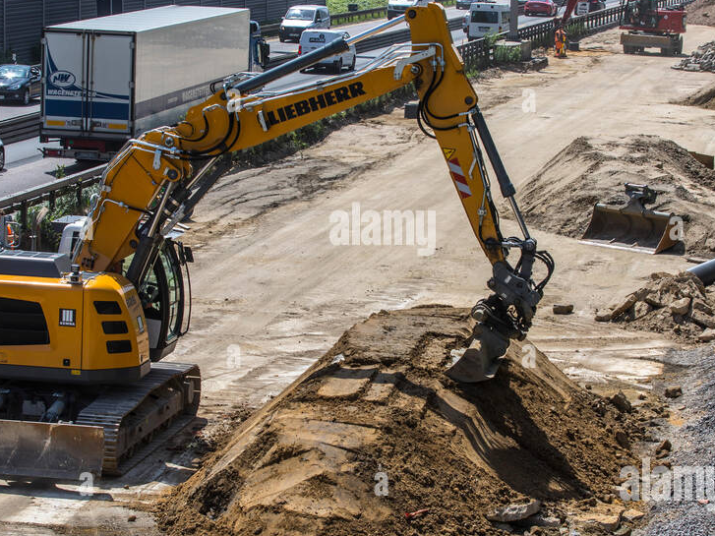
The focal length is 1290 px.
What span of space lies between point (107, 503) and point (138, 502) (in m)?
0.36

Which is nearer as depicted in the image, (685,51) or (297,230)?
(297,230)

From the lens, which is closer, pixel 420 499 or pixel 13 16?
pixel 420 499

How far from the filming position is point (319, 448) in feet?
48.9

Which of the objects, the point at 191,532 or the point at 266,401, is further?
the point at 266,401

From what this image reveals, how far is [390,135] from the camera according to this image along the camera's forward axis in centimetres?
4117

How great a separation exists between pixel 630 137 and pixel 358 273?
40.2 ft

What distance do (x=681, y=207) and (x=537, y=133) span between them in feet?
43.7

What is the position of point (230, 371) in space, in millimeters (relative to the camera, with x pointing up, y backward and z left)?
(-1688, -21129, 2071)

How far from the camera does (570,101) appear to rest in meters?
48.6

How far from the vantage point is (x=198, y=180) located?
56.4 ft

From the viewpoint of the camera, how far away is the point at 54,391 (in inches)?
675

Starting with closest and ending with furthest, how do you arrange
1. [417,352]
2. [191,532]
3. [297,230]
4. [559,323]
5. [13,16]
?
[191,532] → [417,352] → [559,323] → [297,230] → [13,16]

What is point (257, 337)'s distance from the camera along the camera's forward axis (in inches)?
900

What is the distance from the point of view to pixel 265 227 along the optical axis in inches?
1198

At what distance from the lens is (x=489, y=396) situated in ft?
55.7

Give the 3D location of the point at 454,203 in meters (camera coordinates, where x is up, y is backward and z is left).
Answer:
(1.66, -33.03, -2.50)

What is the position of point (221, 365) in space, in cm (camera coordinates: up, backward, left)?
(-161, -2141, 225)

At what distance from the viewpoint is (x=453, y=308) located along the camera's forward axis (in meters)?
20.6

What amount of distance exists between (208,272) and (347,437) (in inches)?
478

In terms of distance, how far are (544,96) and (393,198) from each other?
1819 centimetres

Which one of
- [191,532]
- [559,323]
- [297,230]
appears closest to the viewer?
[191,532]

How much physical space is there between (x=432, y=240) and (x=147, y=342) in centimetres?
1330
